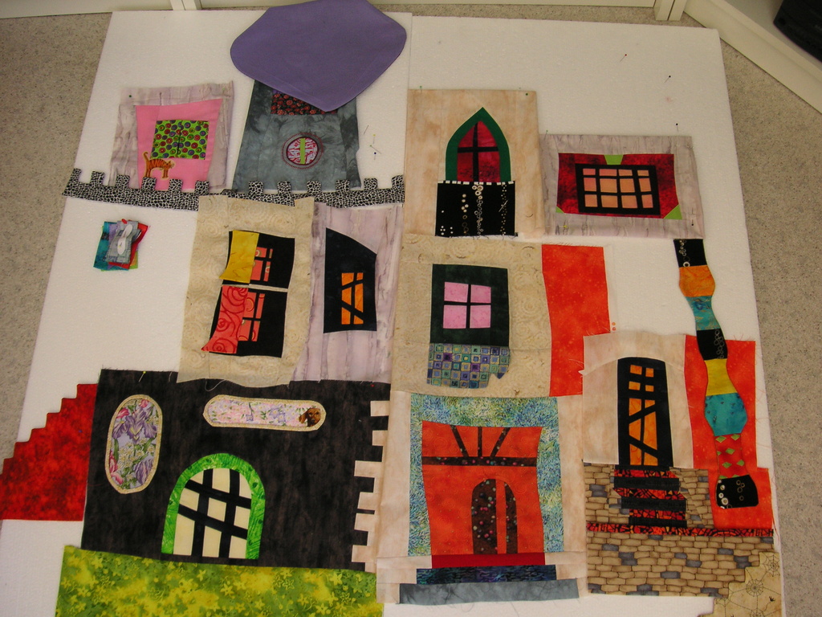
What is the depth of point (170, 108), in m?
1.589
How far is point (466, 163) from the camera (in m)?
1.668
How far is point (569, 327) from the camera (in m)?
1.443
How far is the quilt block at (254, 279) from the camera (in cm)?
147.6
